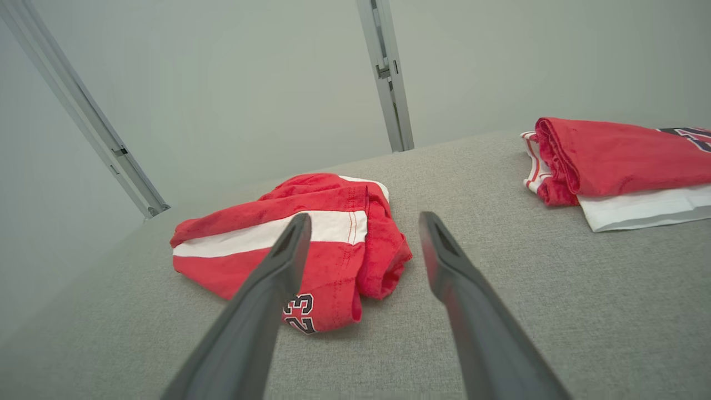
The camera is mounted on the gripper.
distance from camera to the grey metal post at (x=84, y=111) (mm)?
About 873 mm.
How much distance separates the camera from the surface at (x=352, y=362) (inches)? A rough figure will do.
About 8 in.
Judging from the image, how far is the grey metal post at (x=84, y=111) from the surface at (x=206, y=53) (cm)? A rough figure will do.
About 49 cm.
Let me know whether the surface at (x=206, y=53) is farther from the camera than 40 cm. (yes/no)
Yes.
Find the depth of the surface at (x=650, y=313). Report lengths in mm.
About 179 mm.
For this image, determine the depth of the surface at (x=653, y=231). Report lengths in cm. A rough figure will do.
About 22 cm.
